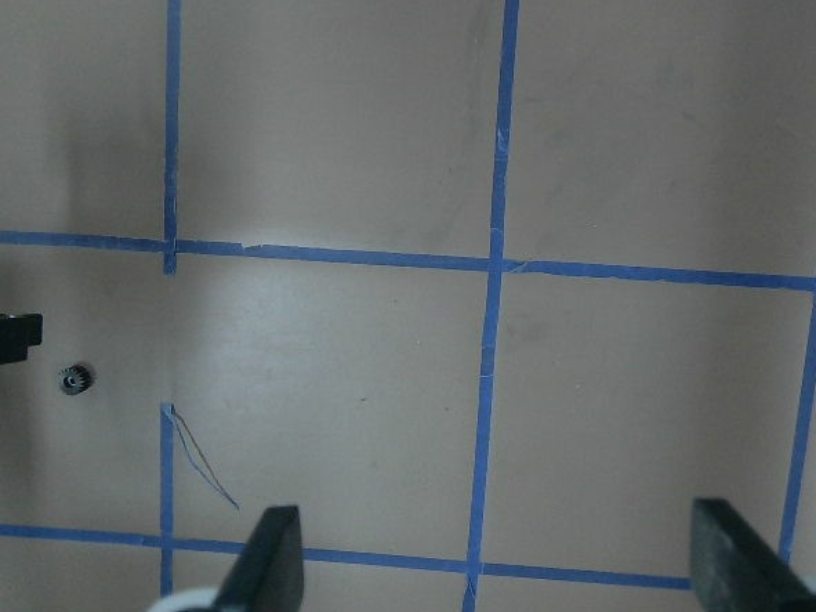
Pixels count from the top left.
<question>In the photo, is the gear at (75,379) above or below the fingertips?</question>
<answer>above</answer>
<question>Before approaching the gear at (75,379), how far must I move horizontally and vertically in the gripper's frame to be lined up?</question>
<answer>29.7 cm left, 5.1 cm down</answer>
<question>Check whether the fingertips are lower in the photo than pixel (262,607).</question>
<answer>no</answer>
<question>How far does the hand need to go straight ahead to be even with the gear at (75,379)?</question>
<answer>32.8 cm</answer>
